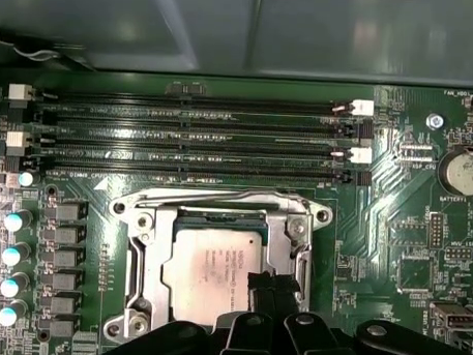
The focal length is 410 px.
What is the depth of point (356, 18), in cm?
10.9
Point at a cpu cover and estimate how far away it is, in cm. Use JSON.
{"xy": [152, 263], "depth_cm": 18.2}
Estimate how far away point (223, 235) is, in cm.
18.2
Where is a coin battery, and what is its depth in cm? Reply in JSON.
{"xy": [464, 172], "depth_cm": 18.8}
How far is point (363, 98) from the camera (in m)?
0.194
